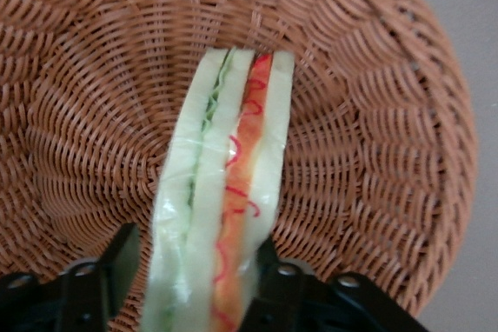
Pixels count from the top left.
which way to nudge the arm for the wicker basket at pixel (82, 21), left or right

Left.

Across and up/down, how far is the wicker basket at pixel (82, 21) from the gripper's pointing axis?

2.7 in left / 4.3 in up.

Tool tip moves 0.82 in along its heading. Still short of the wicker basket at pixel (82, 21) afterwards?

Yes.

